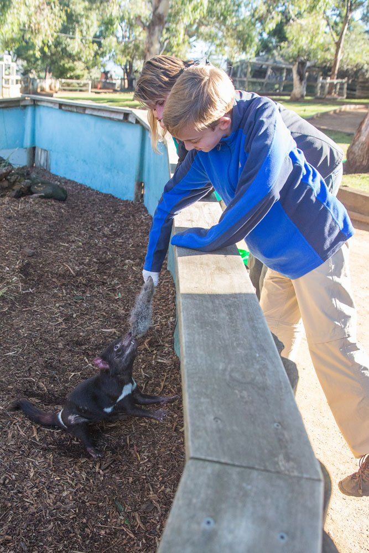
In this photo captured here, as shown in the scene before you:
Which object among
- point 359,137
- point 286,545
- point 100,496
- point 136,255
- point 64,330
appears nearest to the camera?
point 286,545

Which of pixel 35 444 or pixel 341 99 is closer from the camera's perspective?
pixel 35 444

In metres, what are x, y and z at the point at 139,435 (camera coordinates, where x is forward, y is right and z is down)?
(2.89, -0.28, 0.98)

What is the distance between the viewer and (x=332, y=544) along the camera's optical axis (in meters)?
1.82

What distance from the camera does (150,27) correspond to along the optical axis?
17.4 metres

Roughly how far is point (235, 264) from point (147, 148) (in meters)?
4.93

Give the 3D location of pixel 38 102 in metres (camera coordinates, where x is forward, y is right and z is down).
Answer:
(9.88, -3.07, -3.67)

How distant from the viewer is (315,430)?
10.0ft

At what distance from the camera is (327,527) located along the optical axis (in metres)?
2.44

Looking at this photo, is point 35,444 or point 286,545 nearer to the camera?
point 286,545

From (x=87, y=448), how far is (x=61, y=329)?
4.18 feet

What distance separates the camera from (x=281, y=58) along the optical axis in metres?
37.5

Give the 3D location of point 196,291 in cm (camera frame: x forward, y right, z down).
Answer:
(201, 5, 6)

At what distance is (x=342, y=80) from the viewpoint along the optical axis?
2869 cm

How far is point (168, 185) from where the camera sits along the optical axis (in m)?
2.66

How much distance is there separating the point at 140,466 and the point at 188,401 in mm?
1552

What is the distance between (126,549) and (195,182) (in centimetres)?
187

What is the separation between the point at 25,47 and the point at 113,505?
137 feet

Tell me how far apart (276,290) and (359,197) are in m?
4.98

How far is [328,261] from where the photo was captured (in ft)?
7.30

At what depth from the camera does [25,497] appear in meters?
2.43

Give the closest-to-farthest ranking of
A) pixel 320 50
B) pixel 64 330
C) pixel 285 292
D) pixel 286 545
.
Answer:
pixel 286 545
pixel 285 292
pixel 64 330
pixel 320 50

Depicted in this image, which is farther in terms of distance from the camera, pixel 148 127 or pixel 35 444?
pixel 148 127
